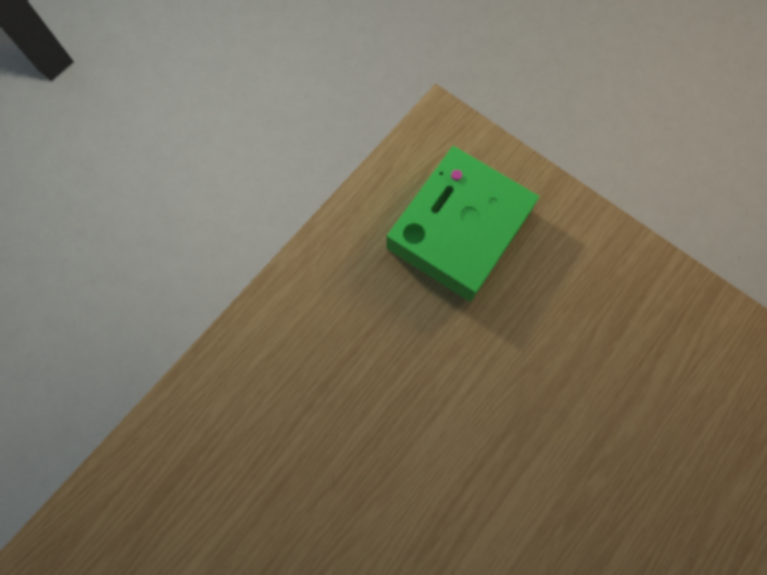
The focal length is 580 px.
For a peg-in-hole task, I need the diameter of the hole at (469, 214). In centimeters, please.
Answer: 3.3 cm
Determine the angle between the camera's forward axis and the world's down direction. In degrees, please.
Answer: 17 degrees
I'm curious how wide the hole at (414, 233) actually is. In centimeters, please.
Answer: 4.0 cm
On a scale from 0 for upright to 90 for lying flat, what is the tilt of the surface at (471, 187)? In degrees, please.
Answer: 90 degrees
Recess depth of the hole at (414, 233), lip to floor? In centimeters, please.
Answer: 2.8 cm
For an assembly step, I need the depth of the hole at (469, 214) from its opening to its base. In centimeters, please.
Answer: 0.5 cm
